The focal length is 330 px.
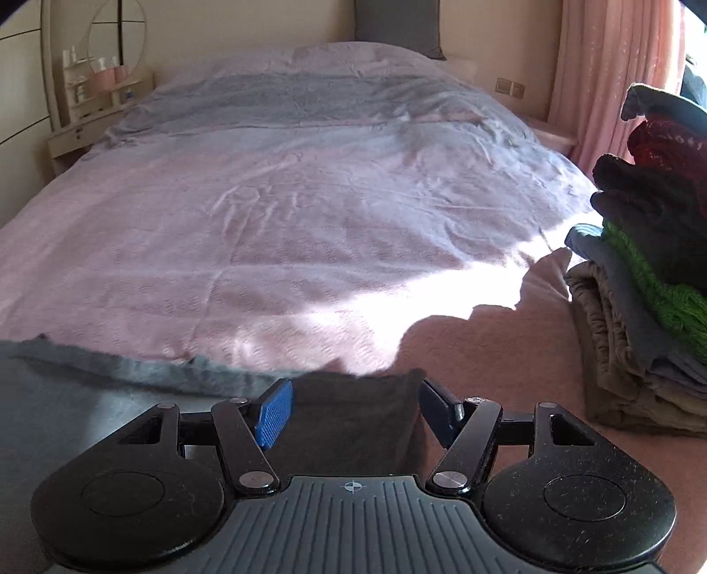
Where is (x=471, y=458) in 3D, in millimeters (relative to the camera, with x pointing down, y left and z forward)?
(34, -26, 64)

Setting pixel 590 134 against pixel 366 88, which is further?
pixel 590 134

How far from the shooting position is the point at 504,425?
8.2 centimetres

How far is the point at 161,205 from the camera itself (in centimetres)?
39.9

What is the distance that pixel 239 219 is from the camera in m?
0.378

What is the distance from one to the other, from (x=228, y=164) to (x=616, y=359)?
623 mm

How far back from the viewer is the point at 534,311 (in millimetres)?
300

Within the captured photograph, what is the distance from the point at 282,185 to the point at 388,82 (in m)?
0.738

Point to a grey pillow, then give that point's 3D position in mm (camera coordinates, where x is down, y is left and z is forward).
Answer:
[397, 26], at (-1205, -193, 1034)

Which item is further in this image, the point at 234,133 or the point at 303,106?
the point at 303,106

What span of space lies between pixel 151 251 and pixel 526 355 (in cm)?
40.4

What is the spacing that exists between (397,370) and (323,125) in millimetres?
720

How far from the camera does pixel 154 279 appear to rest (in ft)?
0.961

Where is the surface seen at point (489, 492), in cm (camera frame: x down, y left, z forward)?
(3.5, -2.6, 5.1)

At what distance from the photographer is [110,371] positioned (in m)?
0.197

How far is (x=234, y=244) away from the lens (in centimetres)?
34.3

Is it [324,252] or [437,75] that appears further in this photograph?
[437,75]

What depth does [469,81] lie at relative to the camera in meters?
1.144

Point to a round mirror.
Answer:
[107, 38]
